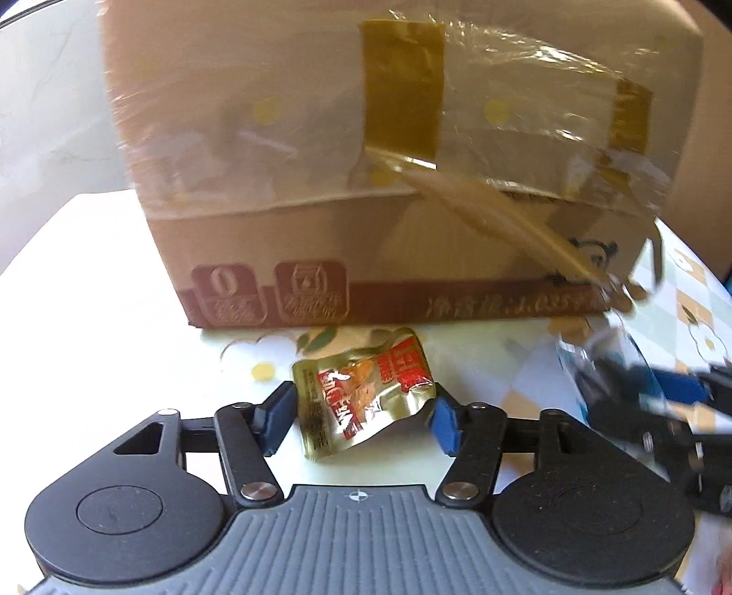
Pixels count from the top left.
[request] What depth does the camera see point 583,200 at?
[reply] The camera is 13.1 cm from point 583,200.
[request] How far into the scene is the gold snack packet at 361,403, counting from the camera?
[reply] About 13.2 cm from the camera.
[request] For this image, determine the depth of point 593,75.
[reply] Looks like 8.6 cm.
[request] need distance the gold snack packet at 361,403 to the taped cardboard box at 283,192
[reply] I'd say 8.7 cm.
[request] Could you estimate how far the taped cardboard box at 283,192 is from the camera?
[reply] Its depth is about 12.4 cm.
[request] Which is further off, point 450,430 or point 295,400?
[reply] It would be point 295,400.
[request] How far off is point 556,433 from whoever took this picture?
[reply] I'd estimate 7.8 cm.
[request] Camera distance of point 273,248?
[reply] About 14.4 cm from the camera.
